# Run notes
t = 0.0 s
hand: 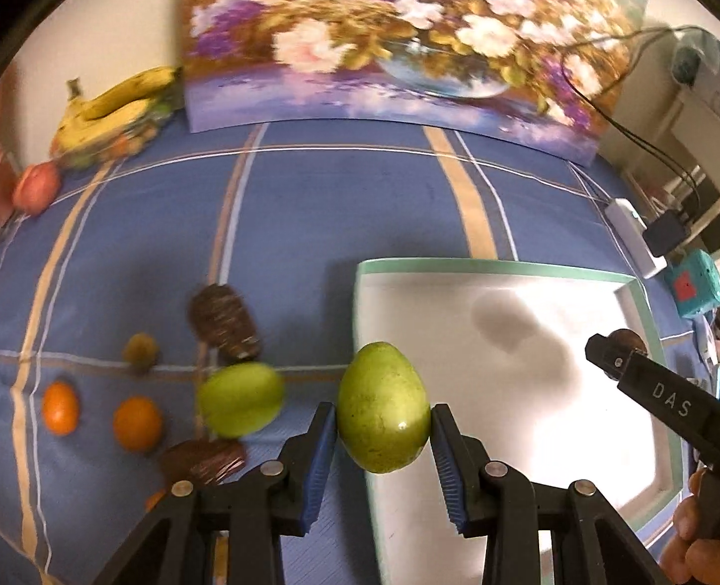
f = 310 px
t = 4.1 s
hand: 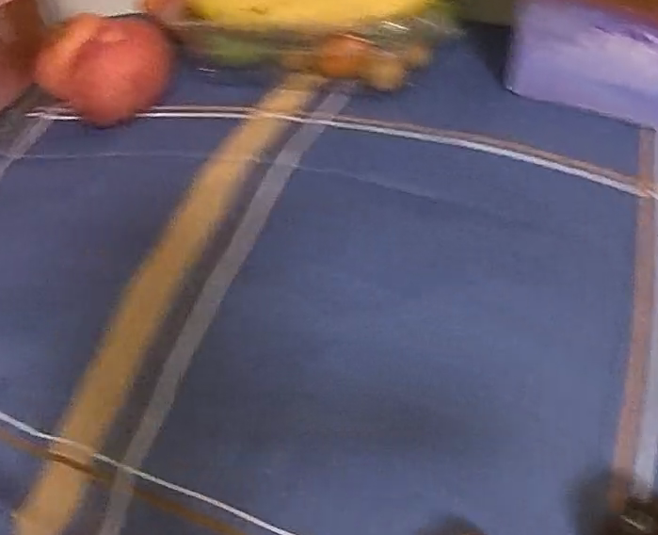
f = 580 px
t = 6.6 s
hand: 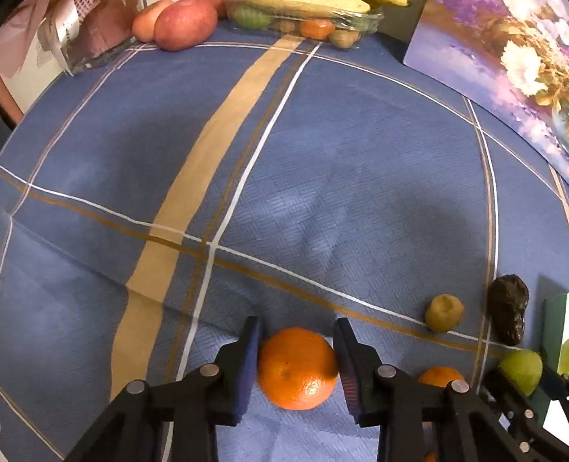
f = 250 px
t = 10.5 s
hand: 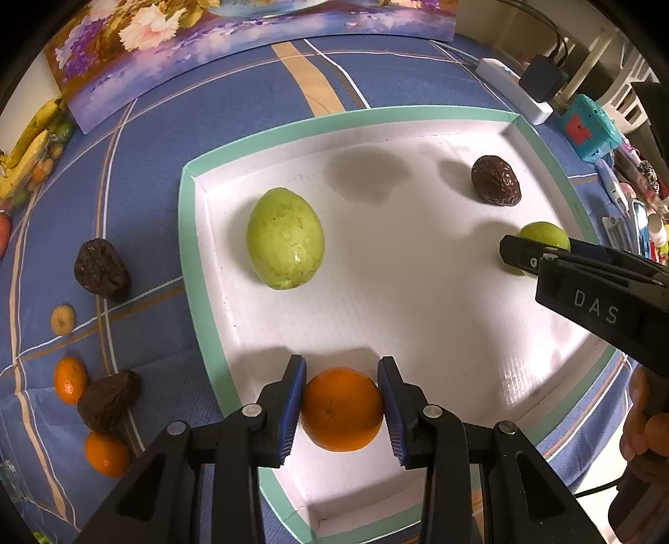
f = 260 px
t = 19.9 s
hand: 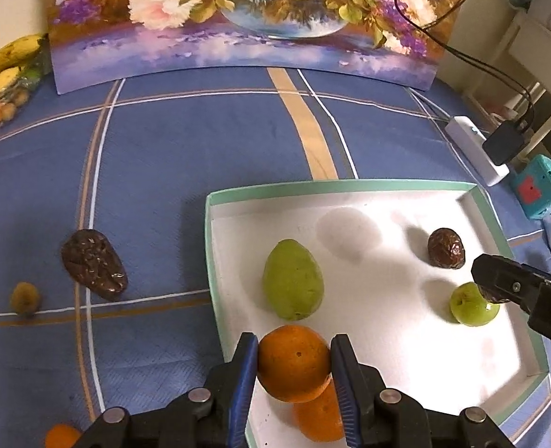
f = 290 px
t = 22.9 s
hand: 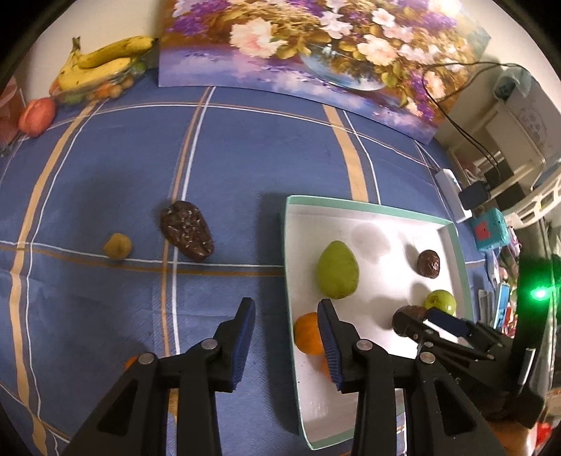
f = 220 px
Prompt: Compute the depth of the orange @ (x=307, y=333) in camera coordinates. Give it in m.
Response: It's about 0.157 meters away.

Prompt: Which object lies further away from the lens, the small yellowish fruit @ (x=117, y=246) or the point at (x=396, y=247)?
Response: The point at (x=396, y=247) is further.

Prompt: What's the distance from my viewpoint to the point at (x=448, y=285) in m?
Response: I'd estimate 0.265 meters.

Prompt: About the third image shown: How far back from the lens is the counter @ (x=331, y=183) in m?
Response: It's 0.159 meters away.

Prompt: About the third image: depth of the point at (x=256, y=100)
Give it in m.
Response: About 0.183 meters from the camera.

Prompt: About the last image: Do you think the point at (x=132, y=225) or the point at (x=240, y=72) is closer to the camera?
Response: The point at (x=132, y=225).

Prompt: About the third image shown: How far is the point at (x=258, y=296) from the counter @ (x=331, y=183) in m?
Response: About 0.085 meters.

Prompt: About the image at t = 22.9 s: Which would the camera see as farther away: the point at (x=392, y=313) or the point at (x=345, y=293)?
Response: The point at (x=392, y=313), by depth.

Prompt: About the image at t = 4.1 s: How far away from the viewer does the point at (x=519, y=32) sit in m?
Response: The point at (x=519, y=32) sits about 0.327 meters away.

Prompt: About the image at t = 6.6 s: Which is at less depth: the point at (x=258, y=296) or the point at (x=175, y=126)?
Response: The point at (x=258, y=296) is in front.

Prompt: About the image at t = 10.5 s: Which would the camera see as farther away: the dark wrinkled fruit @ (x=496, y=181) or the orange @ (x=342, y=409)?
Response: The dark wrinkled fruit is farther.

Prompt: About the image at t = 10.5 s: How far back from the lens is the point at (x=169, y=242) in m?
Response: Depth: 0.142 meters.

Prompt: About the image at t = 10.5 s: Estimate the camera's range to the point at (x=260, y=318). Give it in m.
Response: Roughly 0.134 meters from the viewpoint.

